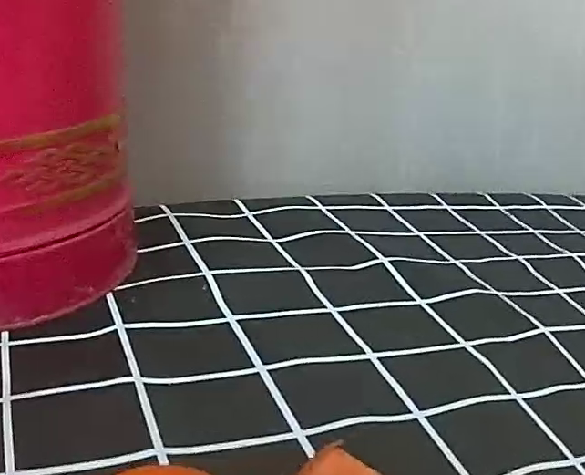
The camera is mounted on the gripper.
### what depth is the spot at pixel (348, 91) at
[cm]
44.2 centimetres

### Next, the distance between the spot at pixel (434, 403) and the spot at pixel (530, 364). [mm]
61 millimetres

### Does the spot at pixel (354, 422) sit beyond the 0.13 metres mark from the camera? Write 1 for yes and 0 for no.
1

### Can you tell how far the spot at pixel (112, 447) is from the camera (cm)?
19.4 centimetres

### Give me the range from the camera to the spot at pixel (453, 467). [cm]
20.5 centimetres

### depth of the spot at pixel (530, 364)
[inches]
10.7 inches

